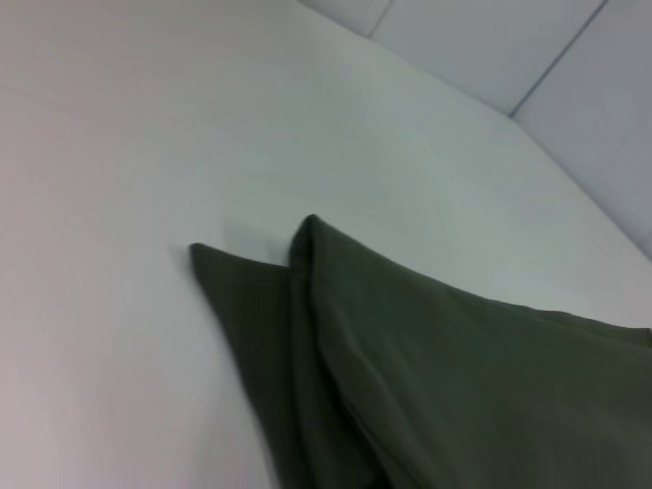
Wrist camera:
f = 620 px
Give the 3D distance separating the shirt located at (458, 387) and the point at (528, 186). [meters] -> 0.586 m
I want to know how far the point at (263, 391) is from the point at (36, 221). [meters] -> 0.125 m
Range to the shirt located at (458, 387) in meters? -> 0.358 m
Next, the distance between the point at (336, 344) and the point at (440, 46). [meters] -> 0.902 m
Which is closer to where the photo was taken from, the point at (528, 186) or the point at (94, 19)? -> The point at (94, 19)
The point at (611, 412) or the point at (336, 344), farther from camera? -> The point at (611, 412)
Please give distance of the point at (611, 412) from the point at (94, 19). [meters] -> 0.480 m
